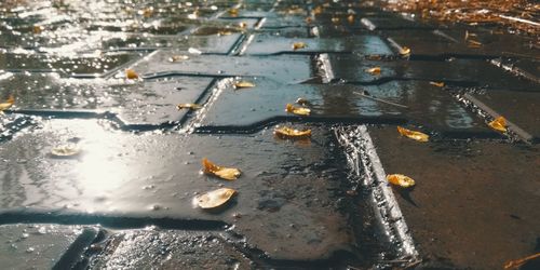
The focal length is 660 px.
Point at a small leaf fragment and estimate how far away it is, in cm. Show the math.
Position in the image: (214, 198)
Endpoints: (197, 203), (235, 191)
Size in the image = sqrt((235 - 197)^2 + (203 - 191)^2) = 40 px
Real size: about 2.0 cm
Depth = focal length * real size / size in the image = 660 * 2.0 / 40 = 33.0 cm
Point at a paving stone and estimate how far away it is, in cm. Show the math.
Position in the image: (342, 104)
Endpoints: (213, 104), (483, 123)
Size in the image = sqrt((483 - 213)^2 + (123 - 104)^2) = 271 px
Real size: about 19.0 cm
Depth = focal length * real size / size in the image = 660 * 19.0 / 271 = 46.3 cm
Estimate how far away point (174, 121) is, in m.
0.423
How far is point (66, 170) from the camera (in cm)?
35.3
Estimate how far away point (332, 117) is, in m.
0.431
